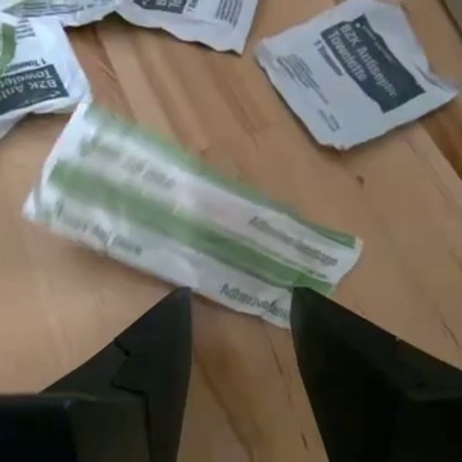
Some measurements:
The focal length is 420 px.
Is this statement true or false: the white packet at (347, 68) is not to the right of the green-striped strip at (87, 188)?
false
If the picture loses rows of pixels from its top, does the narrow green-white strip packet at (127, 194) outlast the white packet at (347, 68)?
yes
After giving the photo a quarter turn to the left, is the gripper below or above the green-striped strip?
above
If the image is turned a quarter turn counterclockwise, does the narrow green-white strip packet at (127, 194) end up lower or higher than the white packet at (347, 68)?
lower
